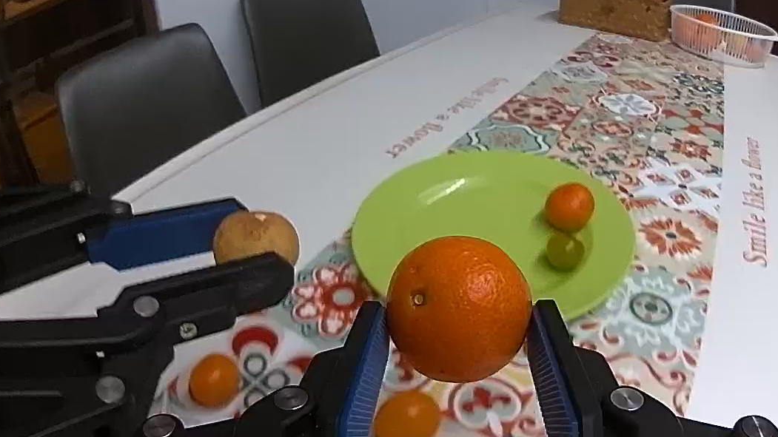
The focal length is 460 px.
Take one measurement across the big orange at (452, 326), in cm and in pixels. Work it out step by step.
True span ≈ 3.9 cm
Edge pixels: (439, 381), (475, 238)
Apparent span = sqrt((475 - 439)^2 + (381 - 238)^2) = 147 px
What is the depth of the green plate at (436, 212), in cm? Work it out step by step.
True span ≈ 22.2 cm
Edge pixels: (357, 210), (635, 249)
Apparent span = sqrt((635 - 357)^2 + (249 - 210)^2) = 281 px
Distance = focal length * true span / apparent span = 460 * 22.2 / 281 = 36.3 cm
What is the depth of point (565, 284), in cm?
30.5
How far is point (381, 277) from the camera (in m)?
0.307
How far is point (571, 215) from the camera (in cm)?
34.8
